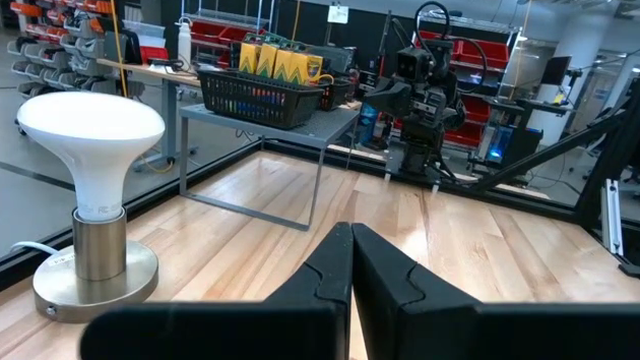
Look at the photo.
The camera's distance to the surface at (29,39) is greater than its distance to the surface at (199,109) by 212 centimetres.
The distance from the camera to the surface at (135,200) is 44 centimetres.
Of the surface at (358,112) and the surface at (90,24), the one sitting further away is the surface at (90,24).
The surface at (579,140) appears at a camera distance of 64 centimetres.
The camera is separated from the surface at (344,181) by 69 centimetres.
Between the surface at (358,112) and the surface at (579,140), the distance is 44 centimetres.
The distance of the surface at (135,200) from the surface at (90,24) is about 258 centimetres.
